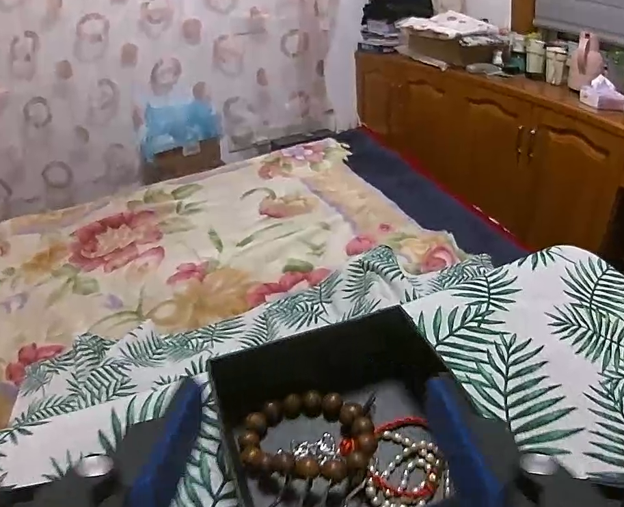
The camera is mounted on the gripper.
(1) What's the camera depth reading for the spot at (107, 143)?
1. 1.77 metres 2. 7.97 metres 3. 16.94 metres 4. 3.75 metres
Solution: 1
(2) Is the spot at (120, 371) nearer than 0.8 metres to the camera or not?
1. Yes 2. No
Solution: 1
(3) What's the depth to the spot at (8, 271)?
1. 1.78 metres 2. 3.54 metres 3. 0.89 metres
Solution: 3
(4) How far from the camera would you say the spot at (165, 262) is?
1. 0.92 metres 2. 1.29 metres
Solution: 1
